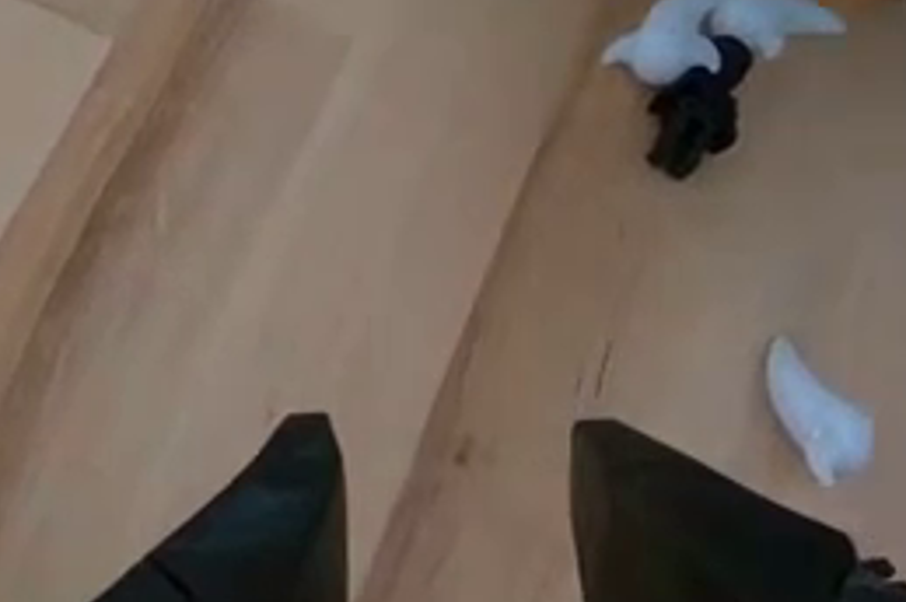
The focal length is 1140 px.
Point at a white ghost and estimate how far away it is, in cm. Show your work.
Pixel: (827, 425)
Edge pixels: (767, 372), (861, 466)
Apparent size = sqrt((861 - 767)**2 + (466 - 372)**2) = 133 px
Actual size ~ 2.7 cm
Distance from the camera = focal length * actual size / apparent size = 1140 * 2.7 / 133 = 23.1 cm
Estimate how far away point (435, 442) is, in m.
0.23
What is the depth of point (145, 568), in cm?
7.4
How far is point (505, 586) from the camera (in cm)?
22.5
